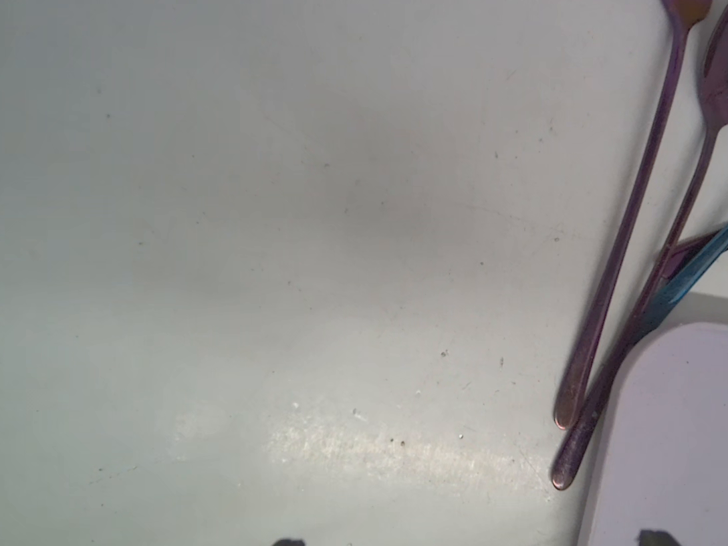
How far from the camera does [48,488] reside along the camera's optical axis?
0.17 metres

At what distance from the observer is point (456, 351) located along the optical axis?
0.560ft

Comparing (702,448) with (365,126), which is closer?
(365,126)

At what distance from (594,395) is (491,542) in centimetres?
7.4

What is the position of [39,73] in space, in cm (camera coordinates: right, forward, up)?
(-9.1, 15.0, 5.3)

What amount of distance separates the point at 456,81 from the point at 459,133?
0.02 m

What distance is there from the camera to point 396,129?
15.9 centimetres

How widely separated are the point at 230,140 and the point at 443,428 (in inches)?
4.87

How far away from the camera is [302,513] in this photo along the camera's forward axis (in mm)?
175

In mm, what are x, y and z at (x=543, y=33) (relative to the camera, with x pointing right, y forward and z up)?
(66, 157, 81)

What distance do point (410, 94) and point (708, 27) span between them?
0.12m

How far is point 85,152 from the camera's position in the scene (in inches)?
6.05

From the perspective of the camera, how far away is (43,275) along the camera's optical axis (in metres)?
0.16

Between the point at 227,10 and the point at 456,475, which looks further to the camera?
the point at 456,475

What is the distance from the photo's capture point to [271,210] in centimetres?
16.0

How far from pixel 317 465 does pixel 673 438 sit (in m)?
0.16

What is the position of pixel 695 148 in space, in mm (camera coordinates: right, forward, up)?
(137, 167, 49)

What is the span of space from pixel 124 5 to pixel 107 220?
59mm

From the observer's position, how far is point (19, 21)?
0.486 ft

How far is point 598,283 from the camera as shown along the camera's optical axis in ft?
0.56

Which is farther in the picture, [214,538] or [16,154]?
[214,538]
